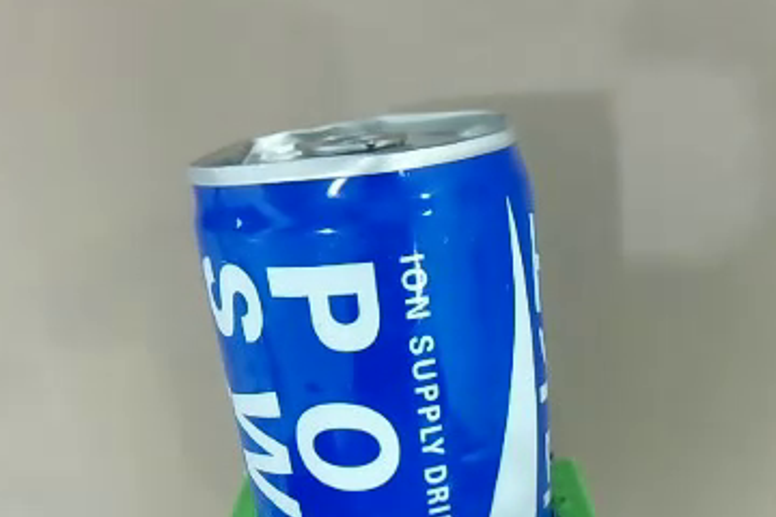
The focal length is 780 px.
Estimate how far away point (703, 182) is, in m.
0.152
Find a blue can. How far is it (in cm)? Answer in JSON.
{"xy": [371, 266], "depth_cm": 9.3}
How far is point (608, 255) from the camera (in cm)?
16.2
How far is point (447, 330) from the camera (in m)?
0.097
